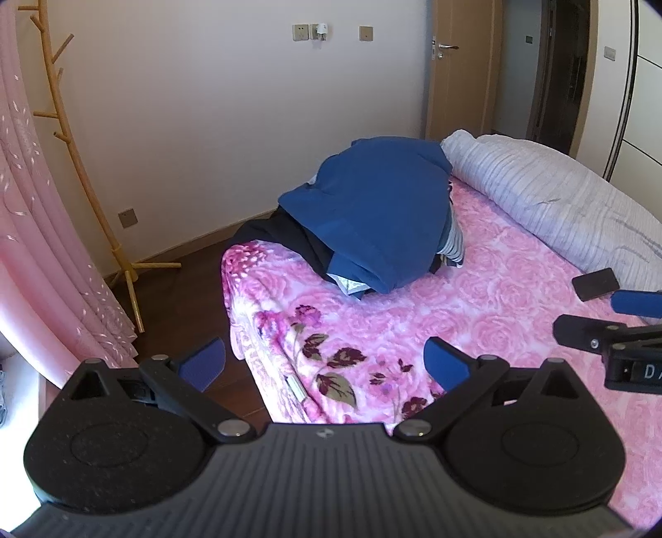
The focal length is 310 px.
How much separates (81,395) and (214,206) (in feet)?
4.959

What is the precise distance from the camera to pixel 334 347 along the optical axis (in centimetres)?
52.9

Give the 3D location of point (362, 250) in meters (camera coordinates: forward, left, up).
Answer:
(0.565, -0.061, 0.034)

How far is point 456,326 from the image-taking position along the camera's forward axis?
22.33 inches

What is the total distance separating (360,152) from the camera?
666 millimetres

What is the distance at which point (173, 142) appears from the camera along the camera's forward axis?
1.158m

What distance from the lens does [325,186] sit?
69.0 cm

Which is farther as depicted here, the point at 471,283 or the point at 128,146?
the point at 128,146

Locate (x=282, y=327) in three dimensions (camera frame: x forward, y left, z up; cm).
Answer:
(55.5, 8.6, -10.7)

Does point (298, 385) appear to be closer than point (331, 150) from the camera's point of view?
Yes

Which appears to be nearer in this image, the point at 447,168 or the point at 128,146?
the point at 447,168

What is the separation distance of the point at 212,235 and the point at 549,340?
1.510 metres

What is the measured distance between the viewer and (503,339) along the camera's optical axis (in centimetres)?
54.3

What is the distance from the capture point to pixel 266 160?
4.806ft

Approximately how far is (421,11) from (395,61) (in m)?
0.424

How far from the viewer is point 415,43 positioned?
4.805 feet

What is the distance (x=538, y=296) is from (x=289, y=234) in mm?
616

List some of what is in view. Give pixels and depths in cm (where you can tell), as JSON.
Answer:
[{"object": "big blue garment", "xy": [372, 215], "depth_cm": 58.9}, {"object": "rolled grey striped quilt", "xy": [550, 195], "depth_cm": 74.9}, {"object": "pink rose blanket", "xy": [476, 298], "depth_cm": 62.1}, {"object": "dark phone", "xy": [596, 284]}, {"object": "wooden coat stand", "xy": [79, 174], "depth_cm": 81.4}]
